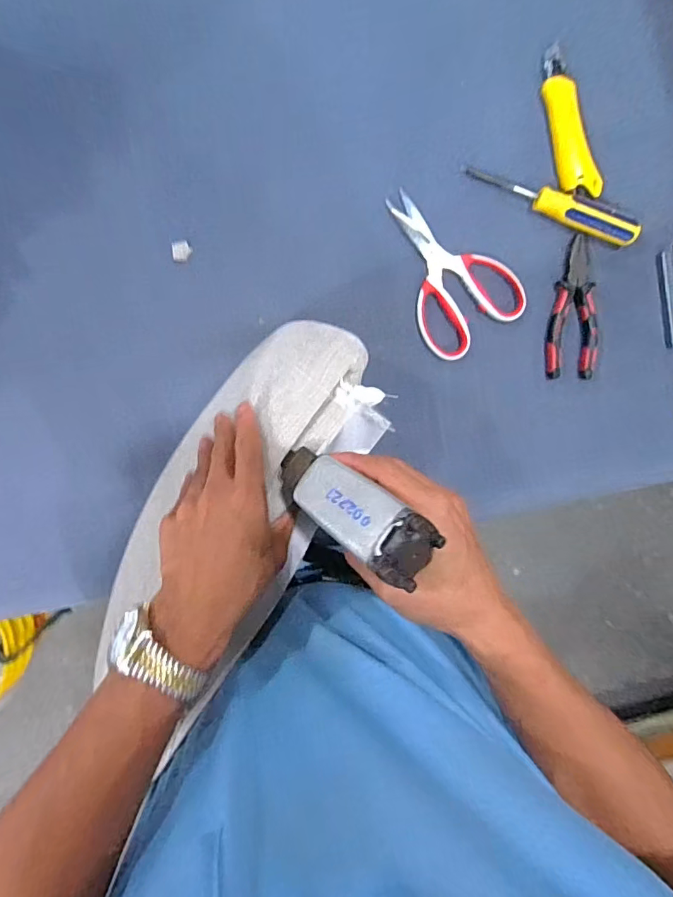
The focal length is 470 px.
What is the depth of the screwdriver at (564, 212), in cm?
50.6
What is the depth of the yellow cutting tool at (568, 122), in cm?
50.2
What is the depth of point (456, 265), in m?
0.510
